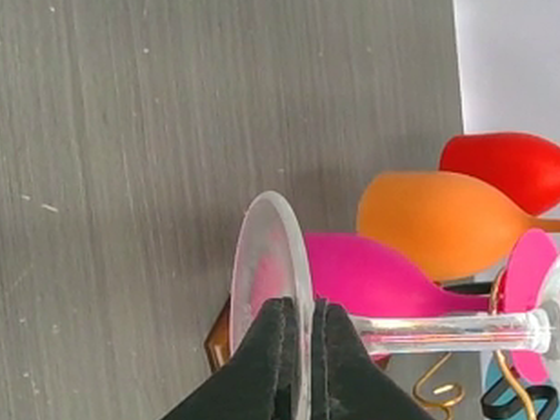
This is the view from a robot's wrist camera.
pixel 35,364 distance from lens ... 46.1 cm
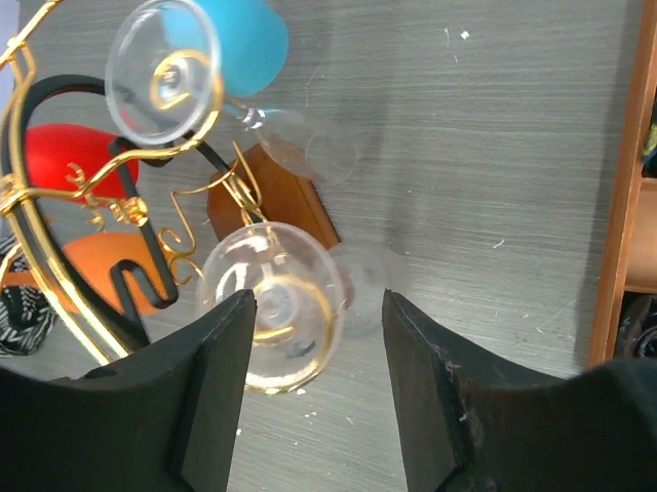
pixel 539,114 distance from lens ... 37.4 cm
